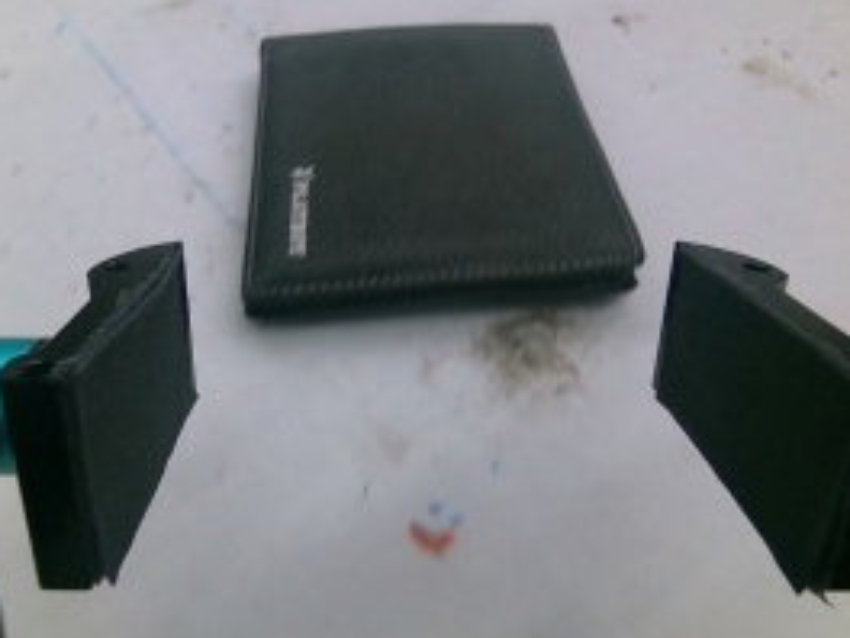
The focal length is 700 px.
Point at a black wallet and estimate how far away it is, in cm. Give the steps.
Position in the image: (429, 165)
Edges: (253, 176), (600, 150)
Apparent size = √((600 - 253)² + (176 - 150)²) = 348 px
Actual size ≈ 9.6 cm
Depth = focal length · actual size / apparent size = 700 · 9.6 / 348 = 19.3 cm
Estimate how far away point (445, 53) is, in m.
0.23
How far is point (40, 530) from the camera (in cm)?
7.3
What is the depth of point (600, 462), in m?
0.15
